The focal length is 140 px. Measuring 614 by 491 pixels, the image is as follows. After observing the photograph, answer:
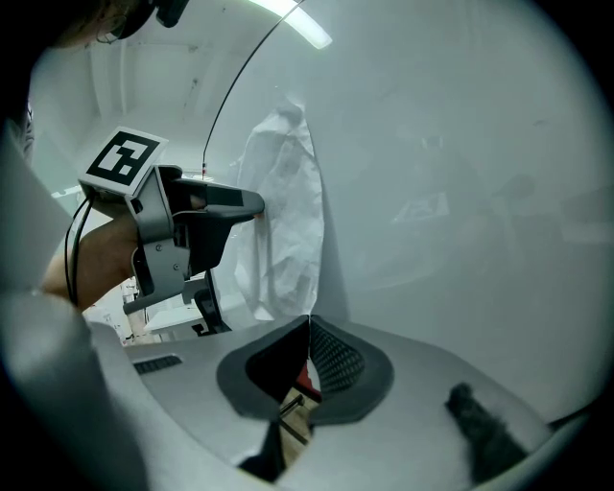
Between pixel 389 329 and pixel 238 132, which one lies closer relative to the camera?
pixel 389 329

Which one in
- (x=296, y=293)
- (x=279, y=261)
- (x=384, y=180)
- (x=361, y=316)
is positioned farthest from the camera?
(x=279, y=261)

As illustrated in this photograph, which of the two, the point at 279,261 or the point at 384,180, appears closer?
the point at 384,180

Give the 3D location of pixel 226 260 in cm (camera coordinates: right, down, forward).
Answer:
(-21.9, 4.2, 35.4)

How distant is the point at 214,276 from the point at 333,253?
58.4 centimetres

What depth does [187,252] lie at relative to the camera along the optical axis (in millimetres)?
132

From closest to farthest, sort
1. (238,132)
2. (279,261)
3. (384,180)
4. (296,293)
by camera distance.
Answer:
1. (384,180)
2. (296,293)
3. (279,261)
4. (238,132)

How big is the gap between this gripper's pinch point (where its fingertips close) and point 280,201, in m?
0.120

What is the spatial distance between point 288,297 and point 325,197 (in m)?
0.115

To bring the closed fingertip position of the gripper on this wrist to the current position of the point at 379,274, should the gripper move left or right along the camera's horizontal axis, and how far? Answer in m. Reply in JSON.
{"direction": "right", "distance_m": 0.056}

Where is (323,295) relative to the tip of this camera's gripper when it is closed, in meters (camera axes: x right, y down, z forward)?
(0.021, -0.005, 0.024)

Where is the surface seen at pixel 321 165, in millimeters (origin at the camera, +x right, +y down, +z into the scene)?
(11, -70, 118)

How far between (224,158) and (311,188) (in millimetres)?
356

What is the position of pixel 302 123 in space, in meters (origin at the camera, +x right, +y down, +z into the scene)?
(-0.007, -0.130, 0.128)

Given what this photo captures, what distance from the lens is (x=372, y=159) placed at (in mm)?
88

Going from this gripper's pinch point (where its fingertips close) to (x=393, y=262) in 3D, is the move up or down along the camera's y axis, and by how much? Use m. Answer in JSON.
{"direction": "up", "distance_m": 0.041}

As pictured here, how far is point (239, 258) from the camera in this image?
0.842 ft

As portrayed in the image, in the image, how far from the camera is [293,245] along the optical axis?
0.488 ft

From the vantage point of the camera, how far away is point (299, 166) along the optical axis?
13.6cm

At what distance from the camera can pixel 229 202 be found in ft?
0.465

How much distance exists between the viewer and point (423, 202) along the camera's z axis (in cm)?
7.1

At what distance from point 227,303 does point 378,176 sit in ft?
1.677

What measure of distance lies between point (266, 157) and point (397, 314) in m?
0.223

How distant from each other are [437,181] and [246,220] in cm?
19.5

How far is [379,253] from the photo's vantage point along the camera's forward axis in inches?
3.67

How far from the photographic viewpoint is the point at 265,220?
0.190 metres
